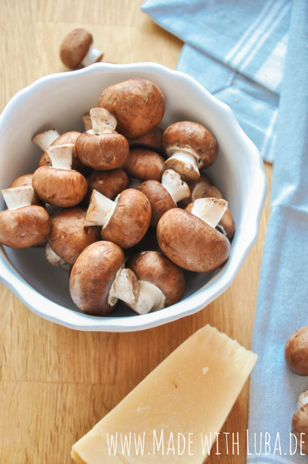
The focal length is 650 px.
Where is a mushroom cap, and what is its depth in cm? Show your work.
Position in the image: (95, 277)
Opposite edges: (85, 312), (106, 242)
Apparent size = sqrt((106 - 85)^2 + (312 - 242)^2) = 73 px
Actual size ≈ 4.6 cm
Distance from the camera = focal length * actual size / apparent size = 650 * 4.6 / 73 = 41.0 cm
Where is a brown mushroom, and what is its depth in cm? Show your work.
Position in the image: (193, 237)
Opposite edges: (160, 219), (228, 257)
Apparent size = sqrt((228 - 160)^2 + (257 - 219)^2) = 78 px
Actual size ≈ 4.9 cm
Distance from the camera = focal length * actual size / apparent size = 650 * 4.9 / 78 = 40.8 cm
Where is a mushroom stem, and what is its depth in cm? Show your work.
Position in the image: (124, 287)
Opposite edges: (113, 305), (130, 269)
Apparent size = sqrt((130 - 113)^2 + (305 - 269)^2) = 40 px
Actual size ≈ 2.5 cm
Distance from the camera = focal length * actual size / apparent size = 650 * 2.5 / 40 = 40.6 cm
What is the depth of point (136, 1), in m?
0.573
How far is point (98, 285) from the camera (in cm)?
40.0
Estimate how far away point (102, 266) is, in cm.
39.9
